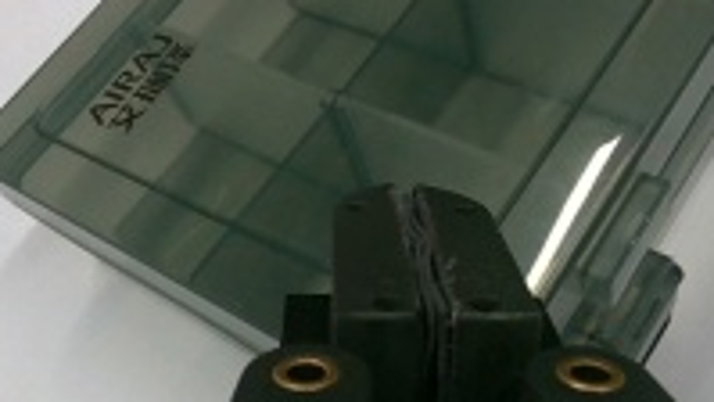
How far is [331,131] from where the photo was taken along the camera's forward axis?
158mm

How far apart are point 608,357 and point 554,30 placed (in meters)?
0.116

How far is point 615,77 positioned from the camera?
0.144 m

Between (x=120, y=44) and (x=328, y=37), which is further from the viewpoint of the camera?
(x=328, y=37)

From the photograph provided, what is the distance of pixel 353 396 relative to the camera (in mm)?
73

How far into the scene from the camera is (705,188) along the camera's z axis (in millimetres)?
177

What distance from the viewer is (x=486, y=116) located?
0.200 metres

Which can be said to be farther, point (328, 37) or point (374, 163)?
point (328, 37)

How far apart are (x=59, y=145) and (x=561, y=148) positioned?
0.347 feet

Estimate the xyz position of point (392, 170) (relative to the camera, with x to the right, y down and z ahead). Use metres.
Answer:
(0.007, -0.006, 0.151)

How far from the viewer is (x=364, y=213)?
11.2cm

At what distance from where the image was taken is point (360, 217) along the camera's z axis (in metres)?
0.109

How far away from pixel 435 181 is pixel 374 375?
0.067m

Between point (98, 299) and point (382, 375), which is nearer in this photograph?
point (382, 375)

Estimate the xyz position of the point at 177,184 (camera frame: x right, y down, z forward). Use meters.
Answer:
(-0.036, -0.003, 0.157)

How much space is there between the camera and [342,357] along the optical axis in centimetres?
7.9

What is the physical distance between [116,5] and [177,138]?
4.8 centimetres

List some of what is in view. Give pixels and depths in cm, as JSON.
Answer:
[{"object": "box", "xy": [310, 55], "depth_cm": 22.9}]
